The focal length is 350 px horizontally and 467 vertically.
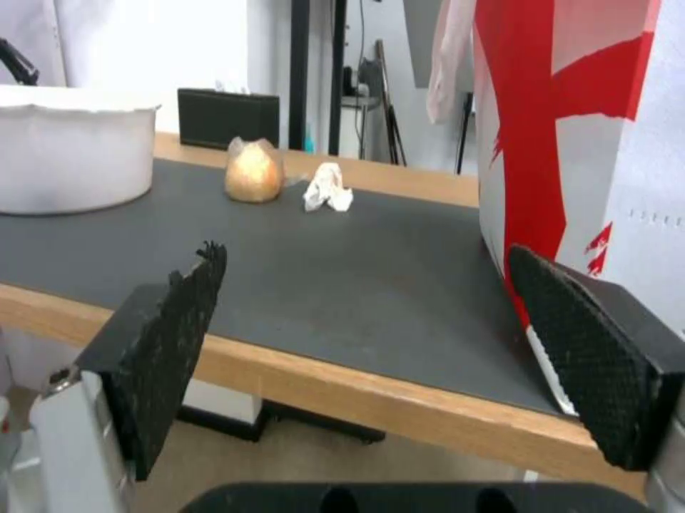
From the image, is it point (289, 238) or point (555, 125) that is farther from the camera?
point (289, 238)

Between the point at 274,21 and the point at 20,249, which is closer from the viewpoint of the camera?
the point at 20,249

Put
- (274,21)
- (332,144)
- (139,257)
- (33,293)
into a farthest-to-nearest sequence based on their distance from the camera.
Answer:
(332,144)
(274,21)
(139,257)
(33,293)

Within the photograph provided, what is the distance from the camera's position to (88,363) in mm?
73

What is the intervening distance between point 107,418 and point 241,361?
0.177 m

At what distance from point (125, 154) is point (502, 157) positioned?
424 millimetres

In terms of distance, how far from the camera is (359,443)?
1171 millimetres

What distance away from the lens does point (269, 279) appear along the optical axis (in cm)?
32.3

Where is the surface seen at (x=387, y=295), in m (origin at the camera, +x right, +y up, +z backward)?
(0.041, -0.028, -0.318)

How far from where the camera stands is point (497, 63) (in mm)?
249

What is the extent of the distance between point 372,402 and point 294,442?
1.011 metres

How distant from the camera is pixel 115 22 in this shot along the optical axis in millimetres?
918

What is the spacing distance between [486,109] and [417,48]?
5.833 ft

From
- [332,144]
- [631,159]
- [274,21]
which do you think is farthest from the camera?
[332,144]

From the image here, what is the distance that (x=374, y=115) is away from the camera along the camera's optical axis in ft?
9.176

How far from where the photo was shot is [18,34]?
91.1cm

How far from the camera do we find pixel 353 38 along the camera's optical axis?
271.8cm

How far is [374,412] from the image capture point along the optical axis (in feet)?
0.739

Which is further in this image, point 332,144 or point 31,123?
point 332,144

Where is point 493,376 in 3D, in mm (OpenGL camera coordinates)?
(104, -63, -237)

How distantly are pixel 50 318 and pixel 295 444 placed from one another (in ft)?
3.187

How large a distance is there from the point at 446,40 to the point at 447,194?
37.4 cm

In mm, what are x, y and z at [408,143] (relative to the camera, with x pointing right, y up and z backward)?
(548, 698, -2894)
